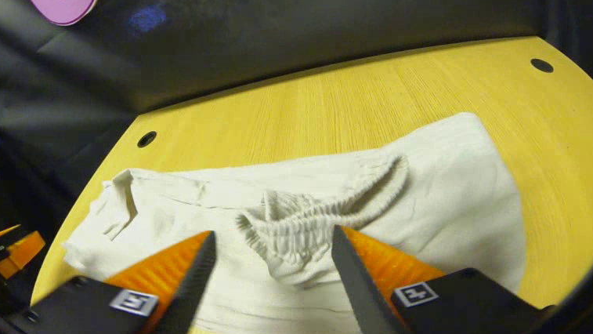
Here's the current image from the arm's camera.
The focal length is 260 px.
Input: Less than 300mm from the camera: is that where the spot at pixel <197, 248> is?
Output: Yes
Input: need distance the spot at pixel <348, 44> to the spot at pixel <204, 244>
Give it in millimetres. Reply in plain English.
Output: Estimated: 456mm.
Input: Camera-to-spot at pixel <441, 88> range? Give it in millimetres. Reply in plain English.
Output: 353mm.
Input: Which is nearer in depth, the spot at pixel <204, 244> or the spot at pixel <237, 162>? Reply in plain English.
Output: I'd say the spot at pixel <204, 244>.
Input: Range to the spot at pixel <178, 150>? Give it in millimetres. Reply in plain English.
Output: Roughly 434mm from the viewpoint.
